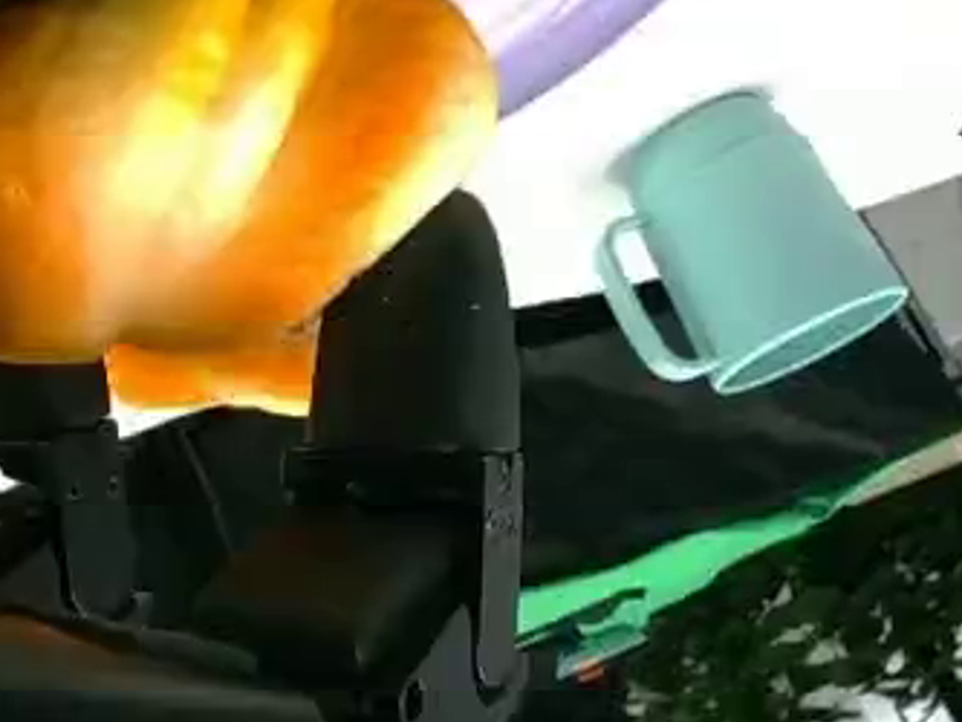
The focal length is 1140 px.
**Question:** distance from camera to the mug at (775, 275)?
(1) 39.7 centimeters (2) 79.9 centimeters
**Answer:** 1

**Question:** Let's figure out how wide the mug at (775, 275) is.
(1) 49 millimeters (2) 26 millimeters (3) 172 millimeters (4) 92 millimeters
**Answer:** 4

